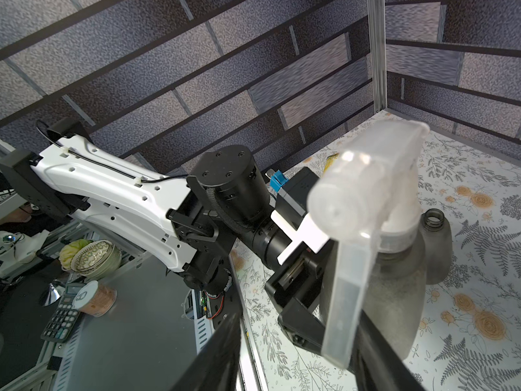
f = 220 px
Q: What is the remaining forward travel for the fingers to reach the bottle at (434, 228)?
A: 8.7 inches along the approach axis.
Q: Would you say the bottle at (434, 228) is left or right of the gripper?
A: Hmm, right.
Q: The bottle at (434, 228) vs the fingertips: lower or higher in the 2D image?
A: The bottle at (434, 228) is higher in the 2D image.
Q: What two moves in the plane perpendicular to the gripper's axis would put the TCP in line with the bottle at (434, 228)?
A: Move the gripper 8.5 inches to the right and 4.1 inches down.
